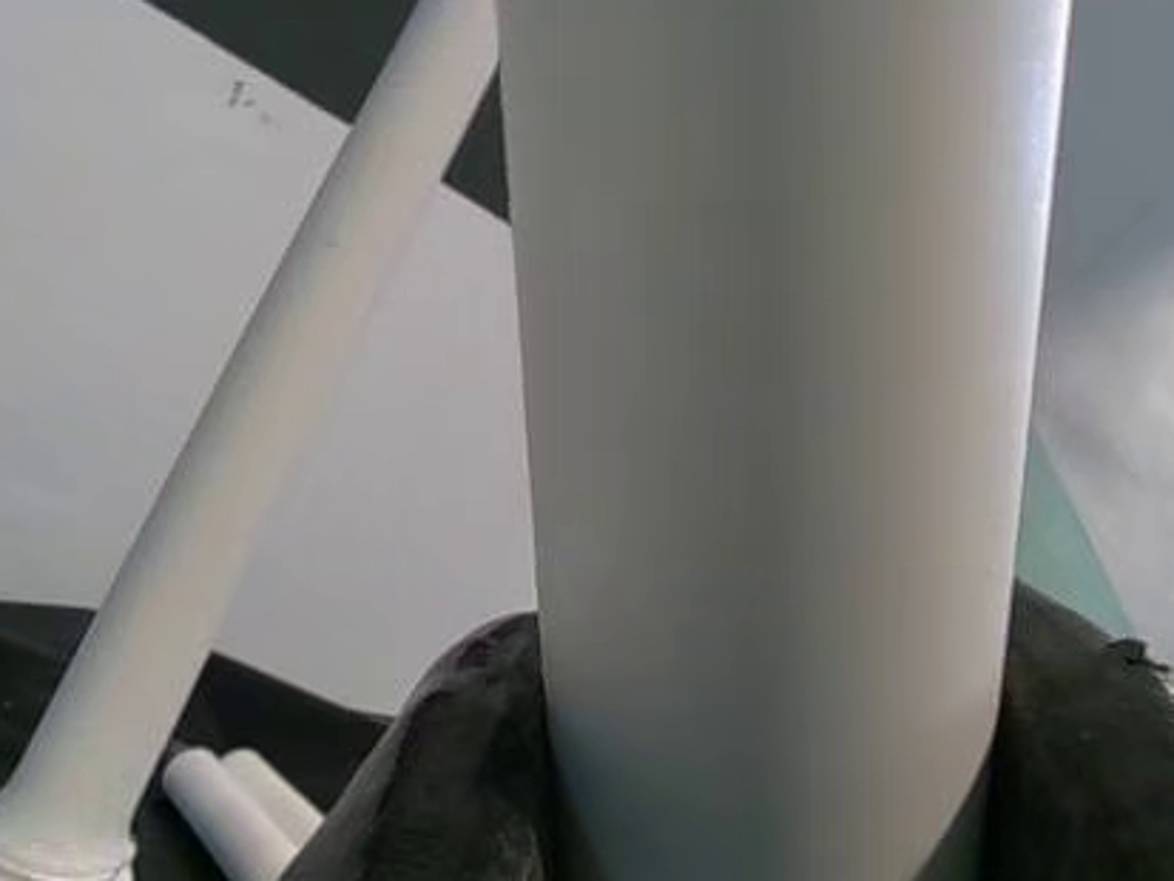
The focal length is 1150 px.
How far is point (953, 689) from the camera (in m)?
0.069
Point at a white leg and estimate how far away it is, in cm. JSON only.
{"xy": [783, 49], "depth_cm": 5.9}
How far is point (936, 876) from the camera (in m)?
0.074
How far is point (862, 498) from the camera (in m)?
0.064
